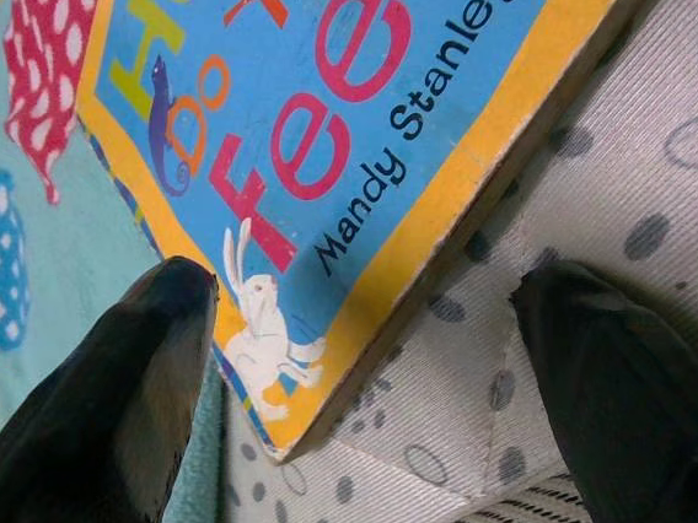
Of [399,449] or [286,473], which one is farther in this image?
[286,473]

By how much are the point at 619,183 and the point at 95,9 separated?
0.630ft

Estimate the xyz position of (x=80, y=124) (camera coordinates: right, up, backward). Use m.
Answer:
(-0.111, 0.056, -0.197)

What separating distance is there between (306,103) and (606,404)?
8.4cm

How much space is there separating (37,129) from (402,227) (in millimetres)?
234

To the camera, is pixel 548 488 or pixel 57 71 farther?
pixel 57 71

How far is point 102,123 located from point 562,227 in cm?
16.5

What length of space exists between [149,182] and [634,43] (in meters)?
0.138

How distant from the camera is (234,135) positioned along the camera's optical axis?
0.129 m

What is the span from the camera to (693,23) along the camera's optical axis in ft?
0.255

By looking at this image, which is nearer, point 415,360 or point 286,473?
point 415,360

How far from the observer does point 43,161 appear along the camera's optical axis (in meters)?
0.240

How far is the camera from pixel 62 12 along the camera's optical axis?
21.0 cm

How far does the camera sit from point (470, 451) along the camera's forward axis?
102 mm

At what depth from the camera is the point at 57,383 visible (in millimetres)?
60

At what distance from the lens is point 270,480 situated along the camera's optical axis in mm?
145

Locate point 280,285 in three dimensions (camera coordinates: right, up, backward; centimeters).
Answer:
(-1.7, -0.6, -12.1)

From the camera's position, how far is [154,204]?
0.159 meters

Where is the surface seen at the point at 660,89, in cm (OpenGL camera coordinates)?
(5.0, 2.8, -8.1)

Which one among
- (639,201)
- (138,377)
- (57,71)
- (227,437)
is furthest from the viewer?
(57,71)

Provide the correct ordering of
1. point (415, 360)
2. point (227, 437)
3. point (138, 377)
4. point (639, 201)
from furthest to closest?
point (227, 437) > point (415, 360) > point (639, 201) > point (138, 377)

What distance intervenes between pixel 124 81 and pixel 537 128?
0.142 meters

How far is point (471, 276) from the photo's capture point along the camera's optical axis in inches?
4.05
